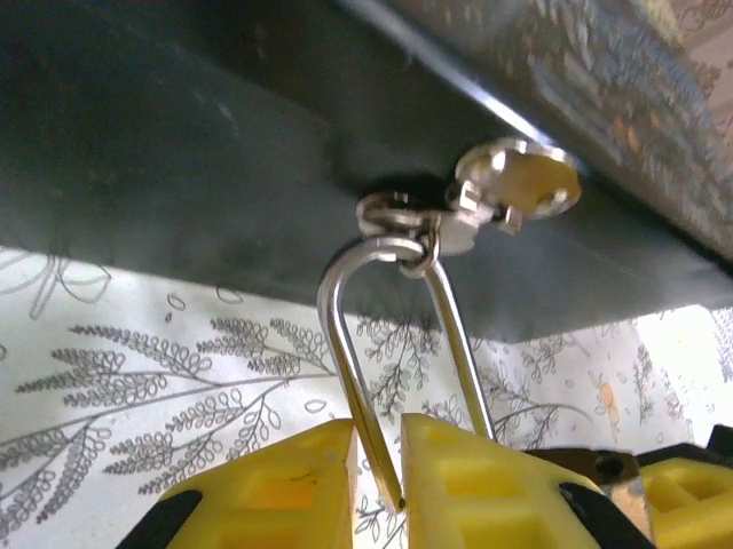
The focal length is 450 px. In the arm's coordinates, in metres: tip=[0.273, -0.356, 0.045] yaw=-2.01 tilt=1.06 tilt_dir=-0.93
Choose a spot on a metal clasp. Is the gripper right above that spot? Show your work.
Metal clasp: at (418, 256)
Spot straight below the gripper: (379, 438)
Offset right in the picture ≈ -0.015 m (measured parallel to the ground, though from here the point appears right of the landing spot)
Offset up in the picture ≈ 0.026 m
Picture right, in the arm's axes = (cos(yaw), sin(yaw)) = (cos(-2.01), sin(-2.01)) = (-0.425, -0.905)
Picture up, in the arm's axes = (-sin(yaw), cos(yaw)) = (0.905, -0.425)
Move = offset right × picture right + offset up × picture up = -0.015 × (-0.425, -0.905) + 0.026 × (0.905, -0.425) = (0.030, 0.003) m
Goal = tip + move = (0.273, -0.356) + (0.030, 0.003) = (0.303, -0.353) m
Length of the move = √(0.030² + 0.003²) = 0.030 m
Lined up (within 0.02 m)? 0.030 ≥ 0.02, so no
